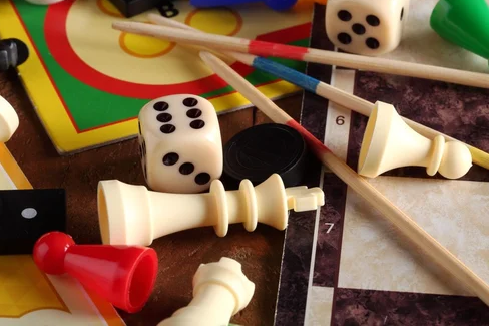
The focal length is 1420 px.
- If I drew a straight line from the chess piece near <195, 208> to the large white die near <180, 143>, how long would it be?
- 0.5 inches
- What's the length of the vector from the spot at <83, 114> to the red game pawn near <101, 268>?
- 1.9 inches
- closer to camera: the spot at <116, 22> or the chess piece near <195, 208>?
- the chess piece near <195, 208>
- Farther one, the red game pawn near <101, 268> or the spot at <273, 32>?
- the spot at <273, 32>
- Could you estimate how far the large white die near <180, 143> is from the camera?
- 10.6 inches
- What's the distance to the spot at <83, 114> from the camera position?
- 11.7 inches
